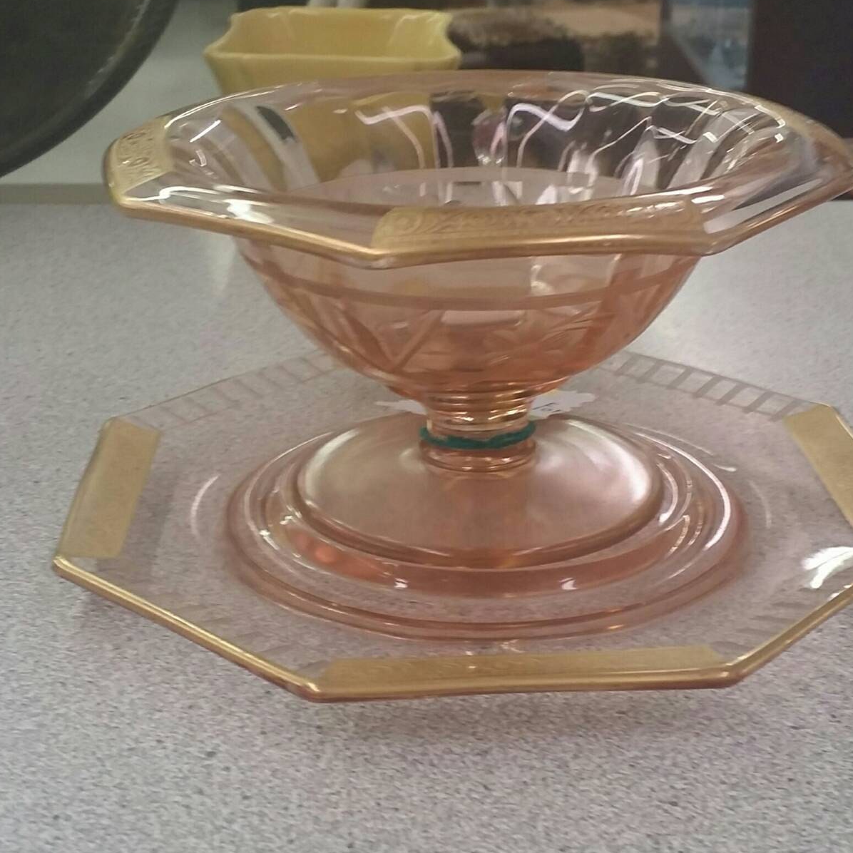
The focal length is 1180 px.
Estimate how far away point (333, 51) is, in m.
1.167
